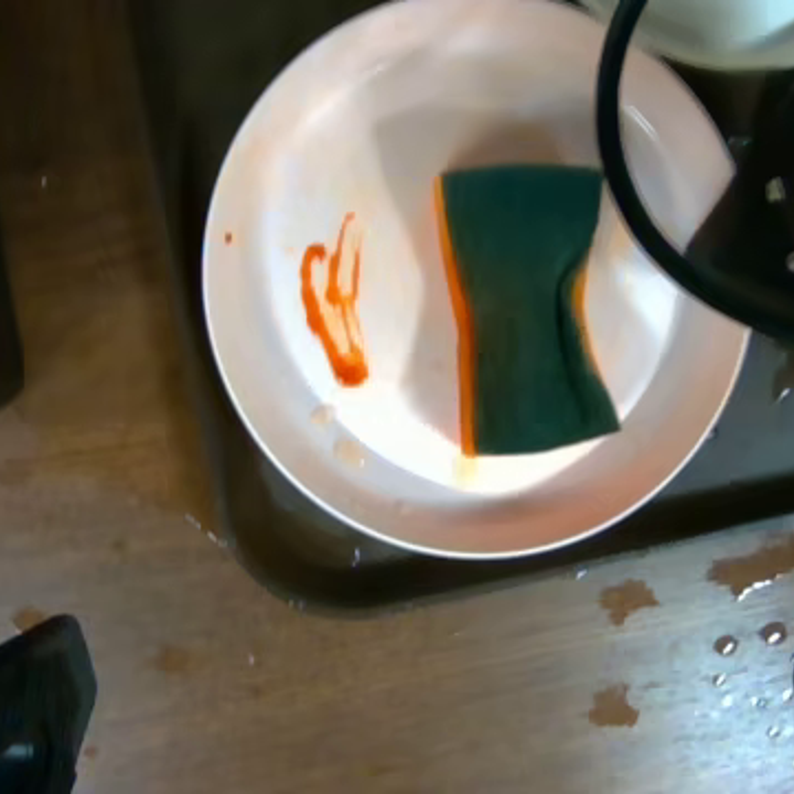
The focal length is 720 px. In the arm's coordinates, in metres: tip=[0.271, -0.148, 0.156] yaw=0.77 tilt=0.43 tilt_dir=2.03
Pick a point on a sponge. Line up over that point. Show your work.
Sponge: pixel (528, 309)
Going straight down, the gripper lands at: (380, 471)
Error right in the picture ≈ 0.044 m
Error up in the picture ≈ 0.056 m
Picture right, in the arm's axes = (cos(yaw), sin(yaw)) = (cos(0.77), sin(0.77)) = (0.718, 0.696)
Picture up, in the arm's axes = (-sin(yaw), cos(yaw)) = (-0.696, 0.718)
Move = error right × picture right + error up × picture up = 0.044 × (0.718, 0.696) + 0.056 × (-0.696, 0.718) = (-0.007, 0.071) m
Goal = tip + move = (0.271, -0.148) + (-0.007, 0.071) = (0.264, -0.077) m
Distance to move = √((-0.007)² + 0.071²) = 0.071 m
Lined up before moving (within 0.02 m)? 0.071 ≥ 0.02, so no
